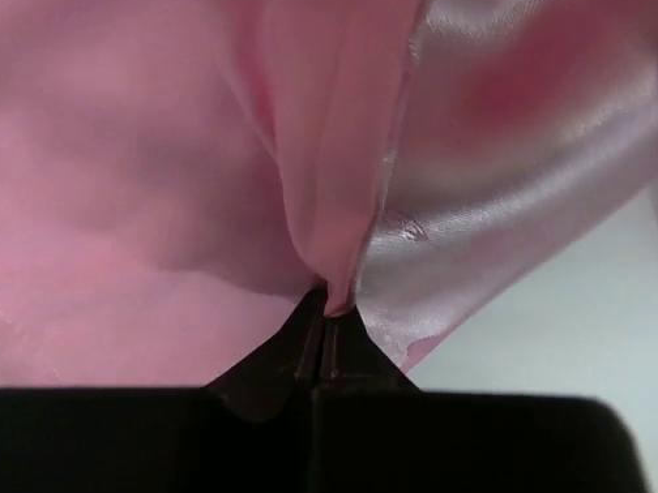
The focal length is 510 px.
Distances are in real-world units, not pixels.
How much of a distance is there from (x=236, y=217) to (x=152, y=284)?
0.034m

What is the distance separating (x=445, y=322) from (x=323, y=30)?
0.101m

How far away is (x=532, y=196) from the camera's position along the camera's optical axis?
13.6 cm

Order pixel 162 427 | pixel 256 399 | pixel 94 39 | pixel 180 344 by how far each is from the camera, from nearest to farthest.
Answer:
pixel 162 427, pixel 256 399, pixel 94 39, pixel 180 344

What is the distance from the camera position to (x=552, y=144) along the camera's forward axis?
0.128m

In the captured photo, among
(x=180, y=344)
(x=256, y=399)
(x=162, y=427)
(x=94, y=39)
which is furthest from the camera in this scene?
(x=180, y=344)

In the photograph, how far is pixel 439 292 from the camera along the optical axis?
15.7 centimetres

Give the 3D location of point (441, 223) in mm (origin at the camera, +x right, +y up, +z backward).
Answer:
(31, 6, -140)

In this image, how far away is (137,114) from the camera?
11.4cm

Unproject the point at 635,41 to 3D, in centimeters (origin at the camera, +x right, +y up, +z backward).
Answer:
(7.1, 4.8, -11.5)

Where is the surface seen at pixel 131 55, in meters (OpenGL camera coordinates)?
(-0.040, 0.039, -0.105)

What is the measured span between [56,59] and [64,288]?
0.065 m

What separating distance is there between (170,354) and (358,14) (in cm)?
11.4

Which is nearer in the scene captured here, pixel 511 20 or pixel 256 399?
pixel 256 399

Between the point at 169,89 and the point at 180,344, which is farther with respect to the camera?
the point at 180,344

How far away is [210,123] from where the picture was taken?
11.6 centimetres

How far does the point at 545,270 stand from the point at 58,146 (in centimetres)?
13.8

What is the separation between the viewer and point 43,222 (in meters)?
0.130

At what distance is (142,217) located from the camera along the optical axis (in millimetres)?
131

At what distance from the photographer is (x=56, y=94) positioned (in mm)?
109

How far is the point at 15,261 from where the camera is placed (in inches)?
5.33

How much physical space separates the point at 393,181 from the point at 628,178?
65mm
